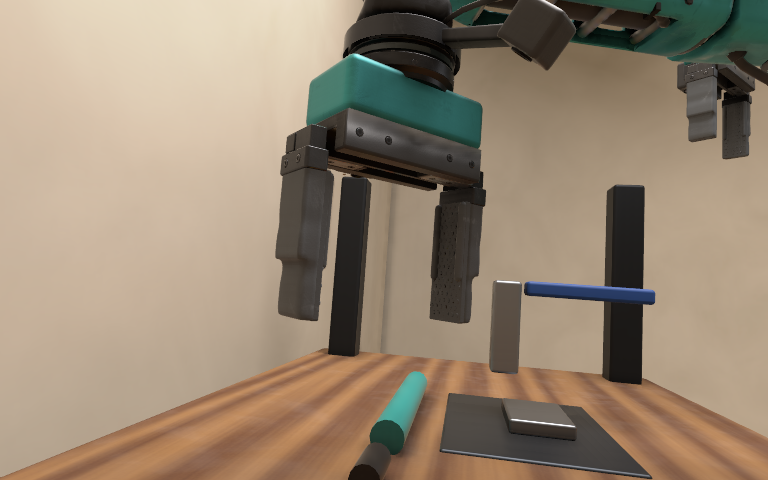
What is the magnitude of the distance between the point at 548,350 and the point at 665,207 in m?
0.811

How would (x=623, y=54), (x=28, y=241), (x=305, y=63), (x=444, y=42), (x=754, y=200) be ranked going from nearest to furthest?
(x=444, y=42) → (x=28, y=241) → (x=305, y=63) → (x=754, y=200) → (x=623, y=54)

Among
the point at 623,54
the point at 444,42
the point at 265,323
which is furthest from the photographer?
the point at 623,54

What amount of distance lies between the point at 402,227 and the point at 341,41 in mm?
1085

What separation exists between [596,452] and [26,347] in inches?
19.65

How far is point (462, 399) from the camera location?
56.2 cm

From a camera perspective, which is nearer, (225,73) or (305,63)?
(225,73)

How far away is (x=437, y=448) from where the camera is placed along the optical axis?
38.9 centimetres

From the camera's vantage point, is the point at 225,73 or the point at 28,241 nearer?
the point at 28,241

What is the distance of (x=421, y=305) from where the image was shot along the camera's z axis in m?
2.211

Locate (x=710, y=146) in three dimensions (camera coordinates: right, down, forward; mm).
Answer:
(1432, -410, 2076)

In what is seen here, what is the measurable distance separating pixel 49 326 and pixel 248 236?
0.402m

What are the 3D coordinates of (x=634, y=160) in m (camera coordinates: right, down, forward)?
(1.123, -0.356, 2.122)

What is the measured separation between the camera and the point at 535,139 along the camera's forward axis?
86.83 inches

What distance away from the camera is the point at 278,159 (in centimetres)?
93.2

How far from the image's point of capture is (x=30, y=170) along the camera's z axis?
40.8cm

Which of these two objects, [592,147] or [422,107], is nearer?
[422,107]

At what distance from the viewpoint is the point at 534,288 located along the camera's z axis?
0.512 meters

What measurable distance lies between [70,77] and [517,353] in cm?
52.0

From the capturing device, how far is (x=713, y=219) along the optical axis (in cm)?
204.2

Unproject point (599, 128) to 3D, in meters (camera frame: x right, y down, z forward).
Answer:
(0.985, -0.509, 2.163)

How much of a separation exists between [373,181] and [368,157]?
64.00 inches

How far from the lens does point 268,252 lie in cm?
90.8
